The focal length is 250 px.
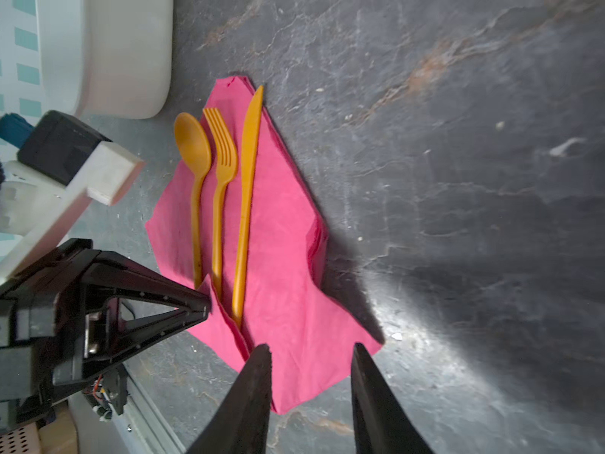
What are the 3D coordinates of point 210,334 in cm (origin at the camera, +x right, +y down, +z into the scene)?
(-7.6, 8.4, 22.0)

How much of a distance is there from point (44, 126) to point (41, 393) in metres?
0.137

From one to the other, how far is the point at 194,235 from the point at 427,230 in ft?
0.591

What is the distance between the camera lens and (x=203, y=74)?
0.202 metres

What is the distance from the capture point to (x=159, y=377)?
1.011ft

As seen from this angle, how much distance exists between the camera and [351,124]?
127mm

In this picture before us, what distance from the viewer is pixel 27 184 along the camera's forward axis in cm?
14.6

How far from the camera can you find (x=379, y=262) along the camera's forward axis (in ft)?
0.412

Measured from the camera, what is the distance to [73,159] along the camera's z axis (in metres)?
0.143

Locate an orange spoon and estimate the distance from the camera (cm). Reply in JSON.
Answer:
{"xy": [193, 150], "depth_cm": 20.0}

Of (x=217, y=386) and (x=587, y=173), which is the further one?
(x=217, y=386)

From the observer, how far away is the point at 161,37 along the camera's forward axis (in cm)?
21.0

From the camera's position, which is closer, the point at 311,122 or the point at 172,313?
the point at 311,122

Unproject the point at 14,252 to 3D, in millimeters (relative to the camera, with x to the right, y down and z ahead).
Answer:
(-149, 12, 137)

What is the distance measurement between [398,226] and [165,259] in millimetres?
236

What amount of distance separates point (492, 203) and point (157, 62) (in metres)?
0.256

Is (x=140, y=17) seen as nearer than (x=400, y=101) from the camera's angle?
No

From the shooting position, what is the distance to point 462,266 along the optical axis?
103 millimetres
